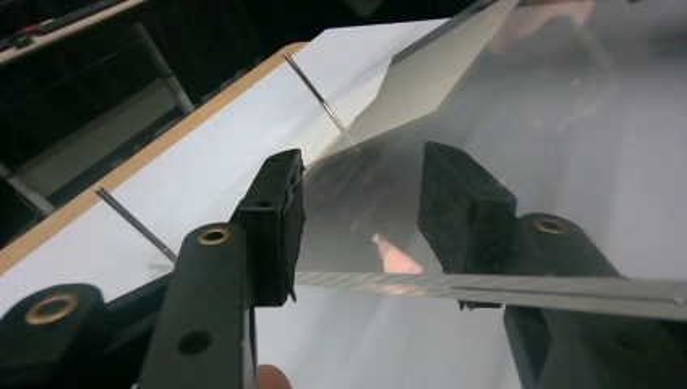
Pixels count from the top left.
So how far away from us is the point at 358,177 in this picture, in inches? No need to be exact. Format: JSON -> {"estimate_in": 11}
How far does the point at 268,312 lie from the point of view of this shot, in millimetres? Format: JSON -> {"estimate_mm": 212}
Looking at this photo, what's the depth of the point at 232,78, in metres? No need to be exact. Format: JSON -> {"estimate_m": 2.36}
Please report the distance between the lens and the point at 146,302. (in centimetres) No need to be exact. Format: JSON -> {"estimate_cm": 7}
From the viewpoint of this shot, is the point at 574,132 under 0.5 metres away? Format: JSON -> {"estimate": true}
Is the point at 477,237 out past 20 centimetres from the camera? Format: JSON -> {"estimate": false}
